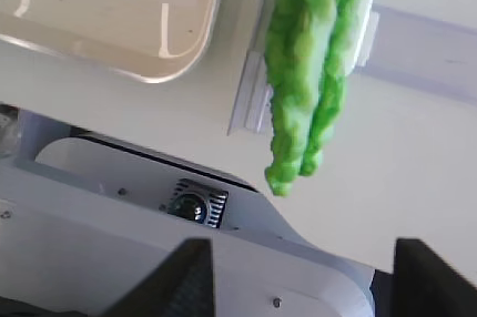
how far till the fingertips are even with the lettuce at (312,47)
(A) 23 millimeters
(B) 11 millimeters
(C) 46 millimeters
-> C
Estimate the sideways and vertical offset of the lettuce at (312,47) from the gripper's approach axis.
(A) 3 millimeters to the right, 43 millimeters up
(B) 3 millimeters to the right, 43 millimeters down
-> A
